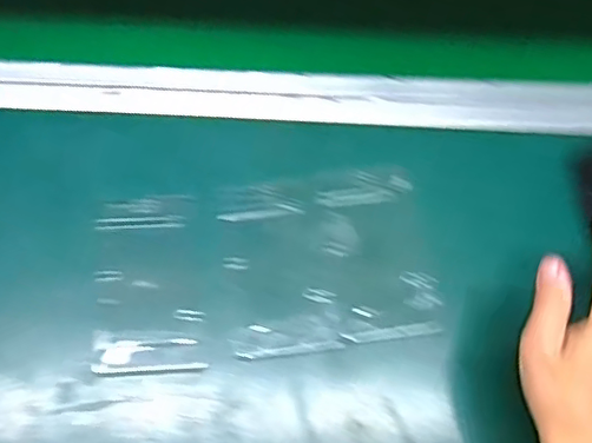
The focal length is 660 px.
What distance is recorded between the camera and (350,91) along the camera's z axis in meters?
0.570

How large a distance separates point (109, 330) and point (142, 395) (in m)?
0.051

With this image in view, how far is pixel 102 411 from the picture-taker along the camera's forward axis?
1.428 ft

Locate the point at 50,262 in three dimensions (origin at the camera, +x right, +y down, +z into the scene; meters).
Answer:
(-0.177, 0.029, 0.464)

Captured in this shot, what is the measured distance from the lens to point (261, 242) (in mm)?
490

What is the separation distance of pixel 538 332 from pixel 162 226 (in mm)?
261

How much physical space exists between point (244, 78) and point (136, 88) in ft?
0.292

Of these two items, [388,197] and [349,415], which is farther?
[388,197]

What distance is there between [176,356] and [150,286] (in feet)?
0.175

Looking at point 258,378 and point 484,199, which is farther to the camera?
point 484,199

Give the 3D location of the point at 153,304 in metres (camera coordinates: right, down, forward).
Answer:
(-0.101, 0.059, 0.463)

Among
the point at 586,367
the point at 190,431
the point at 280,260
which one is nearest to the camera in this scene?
the point at 586,367

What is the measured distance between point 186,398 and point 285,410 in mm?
69

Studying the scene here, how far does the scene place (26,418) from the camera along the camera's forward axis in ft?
1.382

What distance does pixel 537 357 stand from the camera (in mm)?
417

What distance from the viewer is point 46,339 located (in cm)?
44.2

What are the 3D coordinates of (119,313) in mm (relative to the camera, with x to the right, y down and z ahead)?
(-124, 65, 457)

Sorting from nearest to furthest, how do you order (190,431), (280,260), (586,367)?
(586,367), (190,431), (280,260)

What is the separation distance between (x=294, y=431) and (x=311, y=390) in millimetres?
31

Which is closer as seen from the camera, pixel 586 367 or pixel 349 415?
pixel 586 367

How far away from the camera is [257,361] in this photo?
46.0cm

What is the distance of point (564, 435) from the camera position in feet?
1.317

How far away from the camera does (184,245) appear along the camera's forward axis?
0.478 meters
